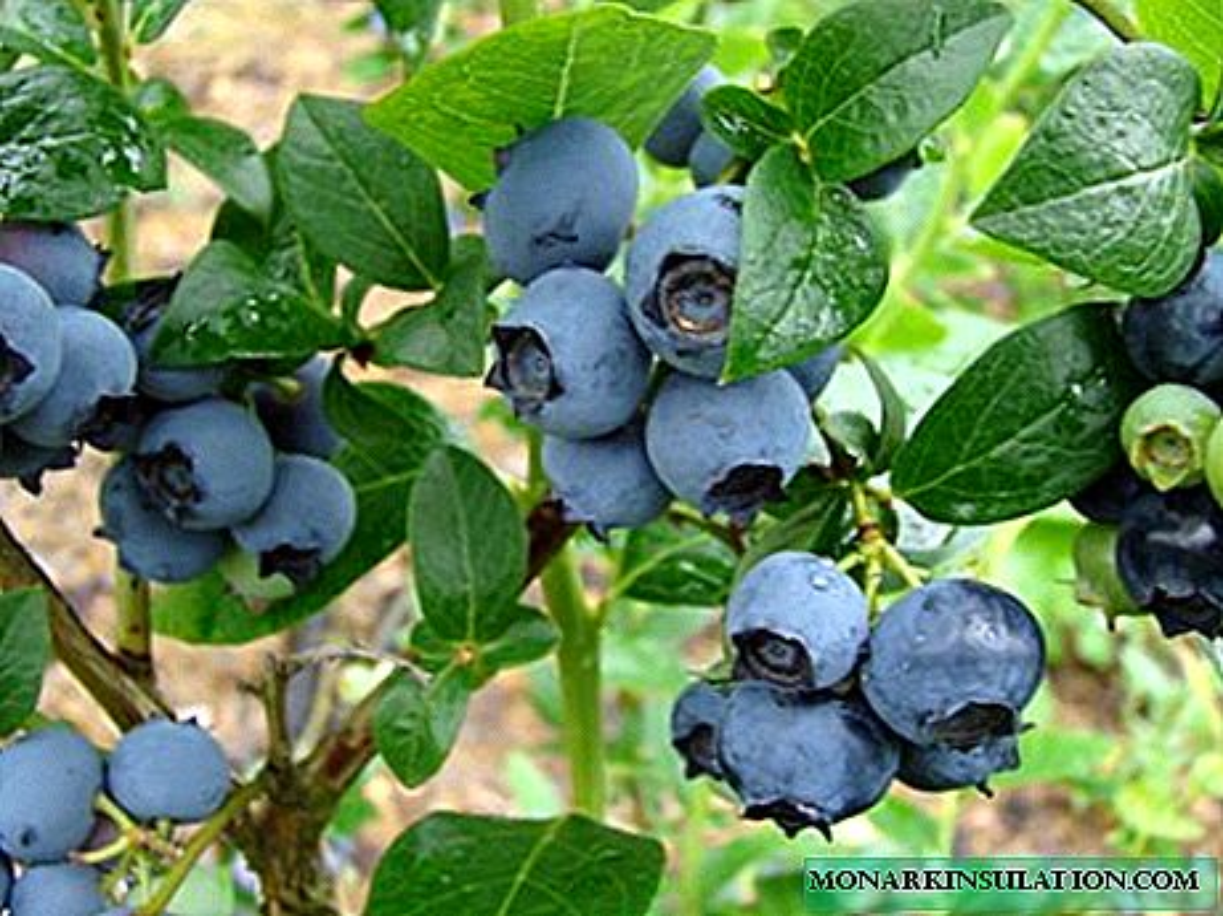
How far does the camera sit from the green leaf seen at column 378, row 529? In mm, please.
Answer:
It's 383mm away.
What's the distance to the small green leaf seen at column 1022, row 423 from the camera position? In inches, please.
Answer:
Somewhere near 11.9in.
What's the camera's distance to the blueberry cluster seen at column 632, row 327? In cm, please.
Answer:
Its depth is about 29.6cm.
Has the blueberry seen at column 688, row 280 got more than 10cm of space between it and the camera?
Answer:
Yes
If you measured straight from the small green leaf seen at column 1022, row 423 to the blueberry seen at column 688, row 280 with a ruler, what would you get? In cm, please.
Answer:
About 3.7cm apart.
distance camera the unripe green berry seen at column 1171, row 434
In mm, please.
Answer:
Depth: 283mm.
